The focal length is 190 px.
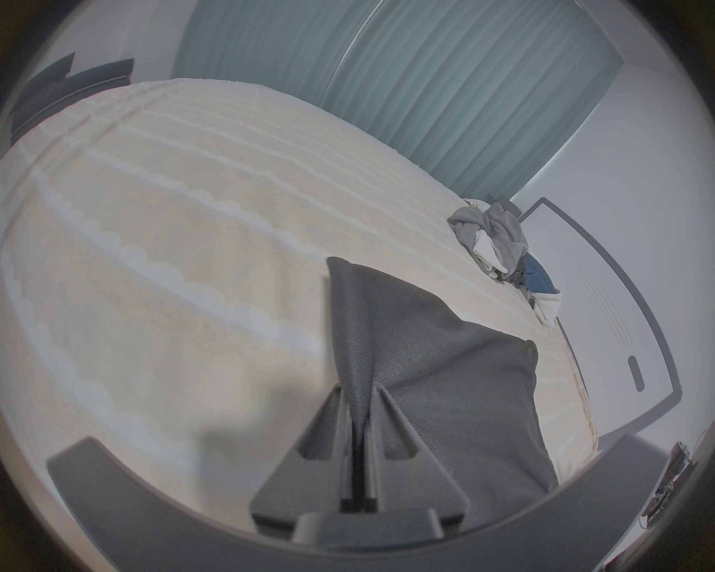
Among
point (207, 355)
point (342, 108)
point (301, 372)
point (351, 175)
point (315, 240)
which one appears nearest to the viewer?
point (207, 355)

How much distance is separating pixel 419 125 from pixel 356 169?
127.2 centimetres

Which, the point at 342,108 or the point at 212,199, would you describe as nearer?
the point at 212,199

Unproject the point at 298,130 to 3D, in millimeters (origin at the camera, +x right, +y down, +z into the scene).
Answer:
(-129, -346, 349)

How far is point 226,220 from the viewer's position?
128 millimetres

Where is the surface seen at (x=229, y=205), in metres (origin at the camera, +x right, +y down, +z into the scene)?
(-0.107, -0.068, 0.138)

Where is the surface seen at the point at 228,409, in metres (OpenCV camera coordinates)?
(-0.059, 0.057, 0.070)

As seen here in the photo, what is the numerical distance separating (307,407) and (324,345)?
0.038m

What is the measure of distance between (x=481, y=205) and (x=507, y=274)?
972mm

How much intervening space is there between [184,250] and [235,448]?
0.383ft

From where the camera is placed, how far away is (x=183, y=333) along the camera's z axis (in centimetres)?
7.6

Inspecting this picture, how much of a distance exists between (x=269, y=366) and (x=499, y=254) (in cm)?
47.5

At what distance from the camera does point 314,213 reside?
18.9 cm

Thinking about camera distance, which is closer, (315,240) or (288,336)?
(288,336)

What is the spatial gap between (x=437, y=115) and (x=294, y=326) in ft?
5.402

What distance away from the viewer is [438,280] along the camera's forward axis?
0.241m

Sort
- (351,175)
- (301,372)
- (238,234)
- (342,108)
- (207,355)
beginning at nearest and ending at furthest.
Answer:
(207,355) < (301,372) < (238,234) < (351,175) < (342,108)

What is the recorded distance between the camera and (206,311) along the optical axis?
0.292 ft

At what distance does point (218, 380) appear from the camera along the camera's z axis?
2.95 inches

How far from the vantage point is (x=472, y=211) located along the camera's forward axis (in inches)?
17.85

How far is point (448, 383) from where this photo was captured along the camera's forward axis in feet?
0.440

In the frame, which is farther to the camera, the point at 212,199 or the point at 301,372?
the point at 212,199

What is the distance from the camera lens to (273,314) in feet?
0.361
